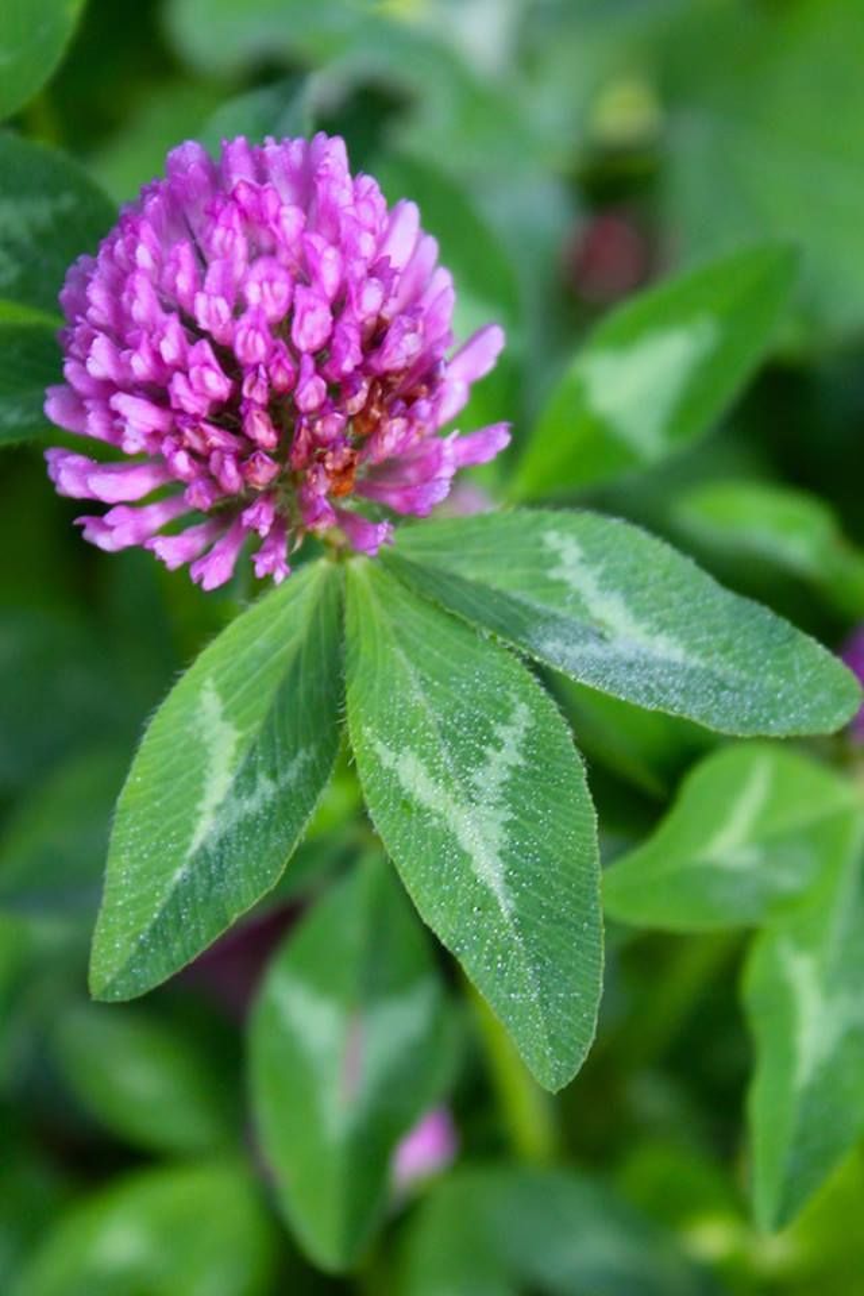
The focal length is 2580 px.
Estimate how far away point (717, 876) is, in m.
0.182
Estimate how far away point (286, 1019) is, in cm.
19.8
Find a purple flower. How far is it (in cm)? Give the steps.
Location: (263, 362)
Edge pixels: (118, 548), (397, 204)
Span in the image = √((397 − 118)² + (548 − 204)²) = 443 px
Physical span ≈ 2.6 cm
Distance from the camera = focal length × physical span ÷ span in the image = 2580 × 2.6 ÷ 443 = 15.1 cm
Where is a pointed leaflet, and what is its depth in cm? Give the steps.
Location: (481, 812)
Edge pixels: (371, 564), (578, 1067)
Span in the image = √((578 − 371)² + (1067 − 564)²) = 544 px
Physical span ≈ 3.1 cm
Distance from the camera = focal length × physical span ÷ span in the image = 2580 × 3.1 ÷ 544 = 14.7 cm
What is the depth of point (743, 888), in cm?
18.3
